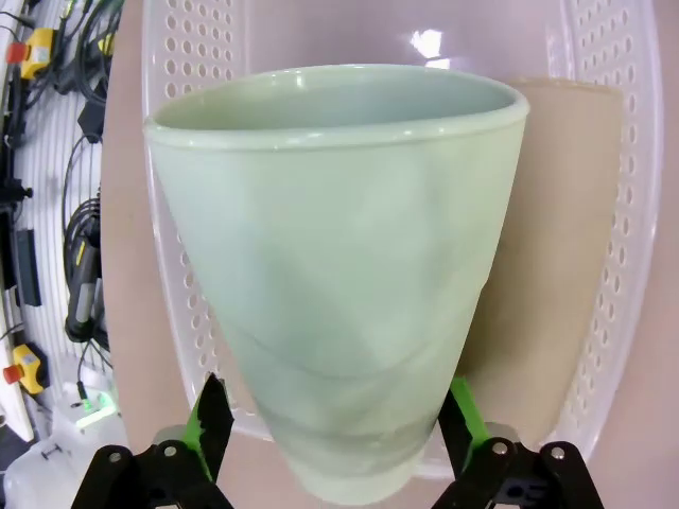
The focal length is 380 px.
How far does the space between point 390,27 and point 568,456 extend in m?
0.231

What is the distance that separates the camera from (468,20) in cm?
18.5

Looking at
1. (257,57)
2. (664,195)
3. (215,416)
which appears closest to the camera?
(215,416)

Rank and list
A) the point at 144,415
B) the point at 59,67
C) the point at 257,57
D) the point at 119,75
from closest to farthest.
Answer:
the point at 257,57 → the point at 119,75 → the point at 144,415 → the point at 59,67

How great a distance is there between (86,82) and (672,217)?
65.3 cm

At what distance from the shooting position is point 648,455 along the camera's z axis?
0.619ft

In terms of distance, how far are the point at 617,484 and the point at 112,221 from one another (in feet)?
1.501

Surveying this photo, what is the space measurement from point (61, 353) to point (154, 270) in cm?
51.3

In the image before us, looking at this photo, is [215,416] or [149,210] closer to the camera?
[215,416]

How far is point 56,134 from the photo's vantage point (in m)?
0.496

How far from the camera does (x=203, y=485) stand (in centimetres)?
7.4

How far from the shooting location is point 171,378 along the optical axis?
29.7 centimetres

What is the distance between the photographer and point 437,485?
0.791 feet

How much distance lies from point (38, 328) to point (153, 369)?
0.541m

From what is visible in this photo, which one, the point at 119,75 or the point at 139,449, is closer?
the point at 119,75

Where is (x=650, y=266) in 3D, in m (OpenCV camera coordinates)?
(0.184, -0.001, 0.176)

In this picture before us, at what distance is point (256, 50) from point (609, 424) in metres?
0.346

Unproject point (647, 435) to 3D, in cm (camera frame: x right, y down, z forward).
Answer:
(21.3, 11.6, 18.8)

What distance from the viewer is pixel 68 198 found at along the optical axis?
50.4 cm

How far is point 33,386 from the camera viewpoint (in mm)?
587

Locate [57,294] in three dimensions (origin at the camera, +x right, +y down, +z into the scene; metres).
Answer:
(-0.505, 0.046, 0.554)

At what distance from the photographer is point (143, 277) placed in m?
0.288
